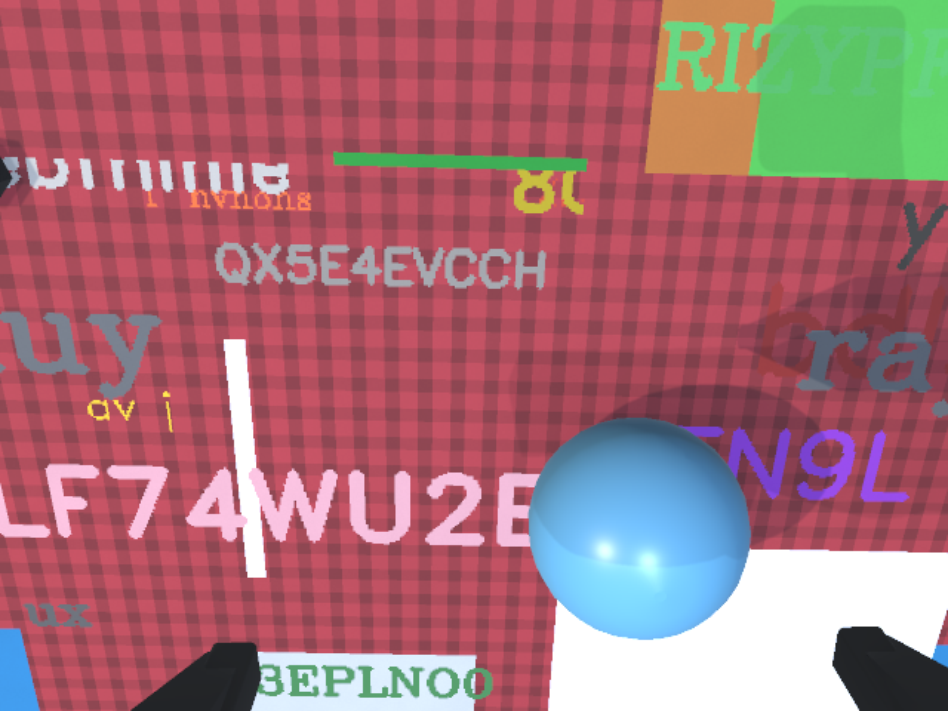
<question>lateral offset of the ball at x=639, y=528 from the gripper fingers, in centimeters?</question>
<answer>3.4 centimeters right</answer>
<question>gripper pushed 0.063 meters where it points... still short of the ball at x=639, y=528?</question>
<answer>yep</answer>
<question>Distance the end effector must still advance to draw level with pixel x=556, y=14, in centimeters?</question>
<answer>14.2 centimeters</answer>
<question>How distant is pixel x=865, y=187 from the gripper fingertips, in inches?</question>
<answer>7.3 inches</answer>
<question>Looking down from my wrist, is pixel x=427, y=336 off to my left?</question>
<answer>yep</answer>
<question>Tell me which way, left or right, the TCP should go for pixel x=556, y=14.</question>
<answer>right</answer>
